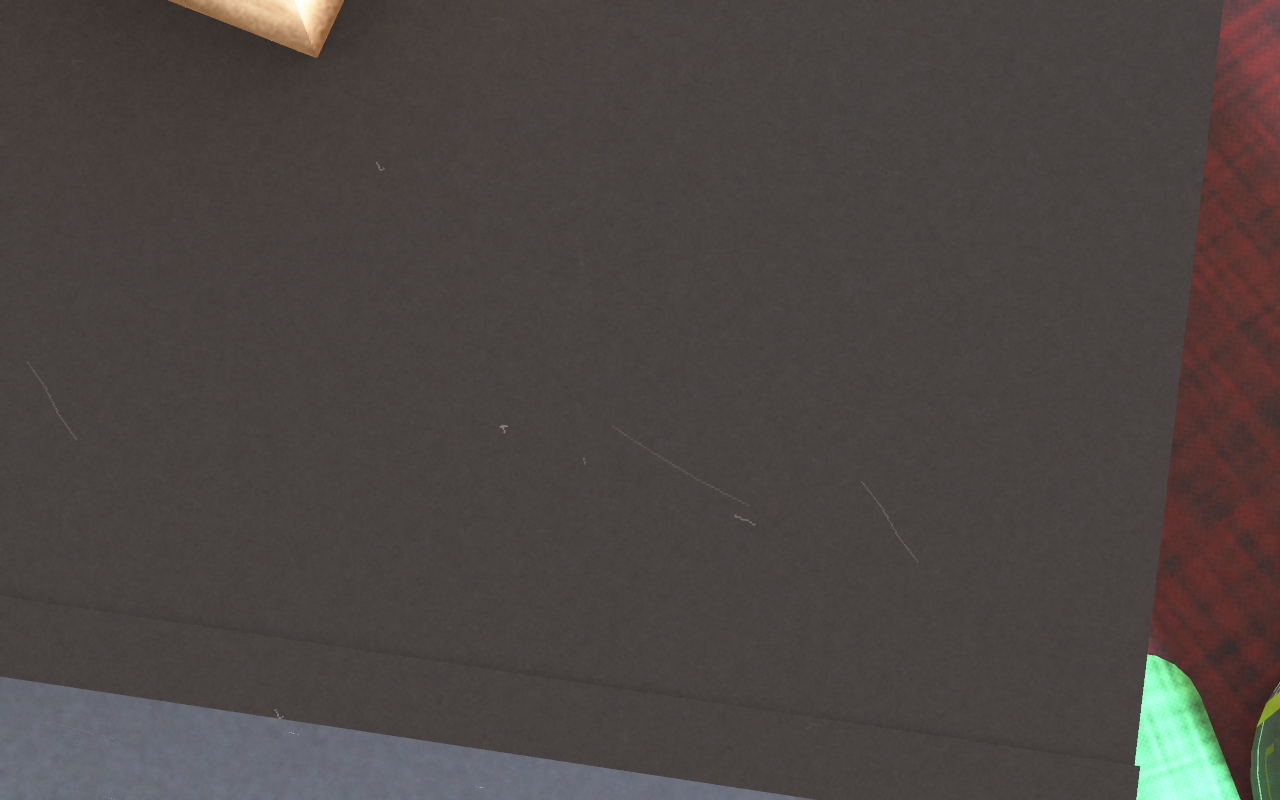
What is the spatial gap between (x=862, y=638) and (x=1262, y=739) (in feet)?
1.70

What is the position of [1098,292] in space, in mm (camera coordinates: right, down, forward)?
(46, -11, 309)

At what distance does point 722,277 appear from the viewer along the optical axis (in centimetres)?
31.1

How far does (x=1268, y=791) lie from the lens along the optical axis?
0.79 m

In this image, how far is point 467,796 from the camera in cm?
34.7

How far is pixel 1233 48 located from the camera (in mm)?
865

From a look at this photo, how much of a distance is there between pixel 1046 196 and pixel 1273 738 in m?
0.49

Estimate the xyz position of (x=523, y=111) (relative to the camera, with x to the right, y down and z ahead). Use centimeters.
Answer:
(-1.2, -3.0, 31.6)

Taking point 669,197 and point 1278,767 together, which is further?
point 1278,767

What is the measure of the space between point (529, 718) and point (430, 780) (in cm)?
4.0

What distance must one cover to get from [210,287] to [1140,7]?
0.10 metres

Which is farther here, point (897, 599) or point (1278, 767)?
point (1278, 767)

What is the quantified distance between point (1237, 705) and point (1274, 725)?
0.04 meters

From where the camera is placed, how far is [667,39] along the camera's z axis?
317 mm

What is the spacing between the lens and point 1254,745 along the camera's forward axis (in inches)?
31.82

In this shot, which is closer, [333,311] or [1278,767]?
[333,311]

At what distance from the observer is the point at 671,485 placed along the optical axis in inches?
12.05

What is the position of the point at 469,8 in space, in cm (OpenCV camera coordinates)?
(-1.8, -4.1, 31.9)

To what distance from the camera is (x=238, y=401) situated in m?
0.31

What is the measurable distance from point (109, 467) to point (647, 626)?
0.186 ft

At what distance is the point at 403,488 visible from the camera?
307 millimetres
